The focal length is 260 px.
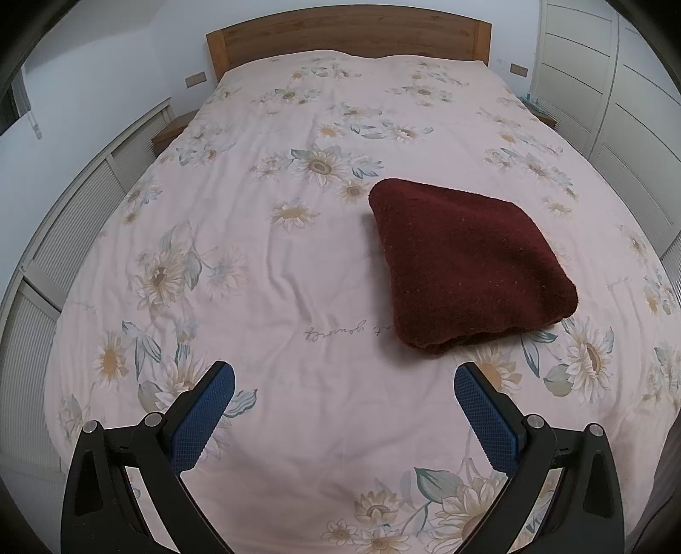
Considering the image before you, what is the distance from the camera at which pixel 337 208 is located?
0.414m

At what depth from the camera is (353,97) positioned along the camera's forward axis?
0.767 metres

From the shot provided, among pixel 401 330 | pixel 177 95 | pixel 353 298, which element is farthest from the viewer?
pixel 177 95

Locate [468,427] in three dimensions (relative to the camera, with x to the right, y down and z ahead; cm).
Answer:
(13.7, 15.1, 23.1)

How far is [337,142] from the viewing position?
0.557 m

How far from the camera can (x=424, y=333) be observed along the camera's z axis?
23.9 cm

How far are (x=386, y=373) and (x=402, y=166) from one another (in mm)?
404

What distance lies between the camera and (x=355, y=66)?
897mm

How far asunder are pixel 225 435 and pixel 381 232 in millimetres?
300

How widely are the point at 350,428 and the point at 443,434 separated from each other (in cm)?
9.9

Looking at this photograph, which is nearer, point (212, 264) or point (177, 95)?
point (212, 264)

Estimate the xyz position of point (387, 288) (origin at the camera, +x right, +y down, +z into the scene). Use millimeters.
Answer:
(57, 1, 327)

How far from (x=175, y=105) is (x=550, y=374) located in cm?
237.2

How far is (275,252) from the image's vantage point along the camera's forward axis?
0.369 metres

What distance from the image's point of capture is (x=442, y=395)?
0.254 metres

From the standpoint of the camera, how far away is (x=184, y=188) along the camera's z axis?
50.5cm

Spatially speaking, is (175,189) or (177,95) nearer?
(175,189)
